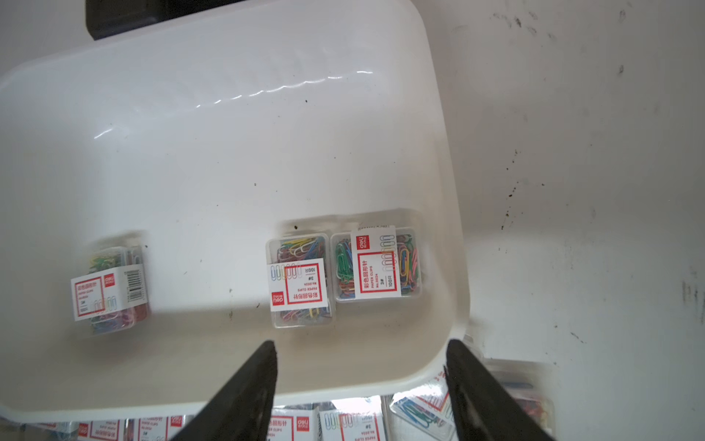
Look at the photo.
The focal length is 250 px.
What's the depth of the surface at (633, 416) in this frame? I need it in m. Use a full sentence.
From the viewpoint of this photo, the surface at (633, 416) is 0.18 m away.
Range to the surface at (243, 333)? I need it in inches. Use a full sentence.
The distance from the camera to the surface at (243, 333) is 9 in.
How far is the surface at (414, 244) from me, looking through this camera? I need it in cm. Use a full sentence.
From where the picture was taken, the surface at (414, 244) is about 19 cm away.
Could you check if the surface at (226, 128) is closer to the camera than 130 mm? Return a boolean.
False
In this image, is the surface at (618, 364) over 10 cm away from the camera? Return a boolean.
True
